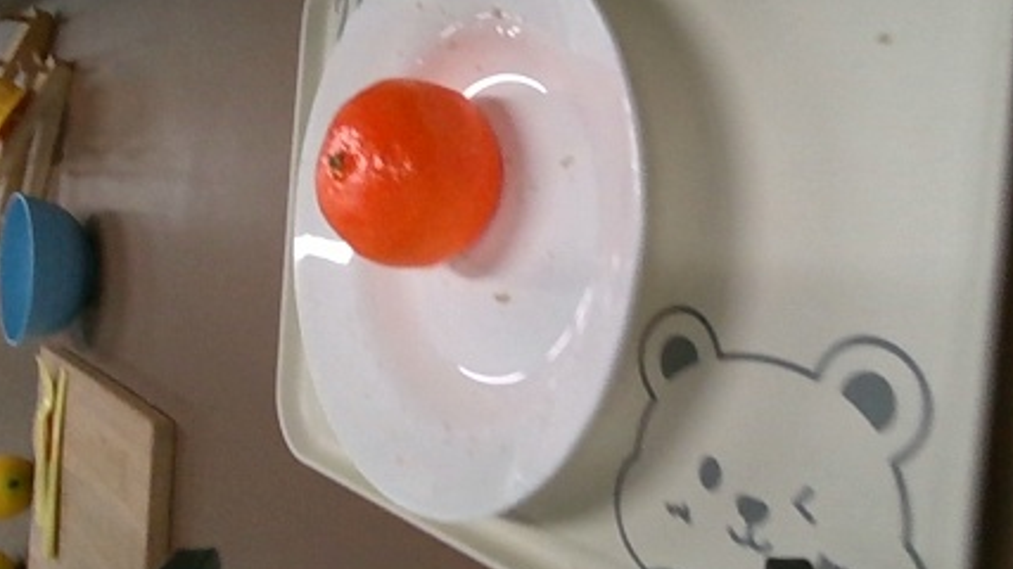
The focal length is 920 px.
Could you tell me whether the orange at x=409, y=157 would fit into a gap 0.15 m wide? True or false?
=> true
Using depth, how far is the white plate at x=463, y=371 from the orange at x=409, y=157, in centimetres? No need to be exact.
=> 10
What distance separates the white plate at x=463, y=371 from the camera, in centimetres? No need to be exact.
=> 38
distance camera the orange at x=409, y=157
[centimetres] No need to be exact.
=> 33
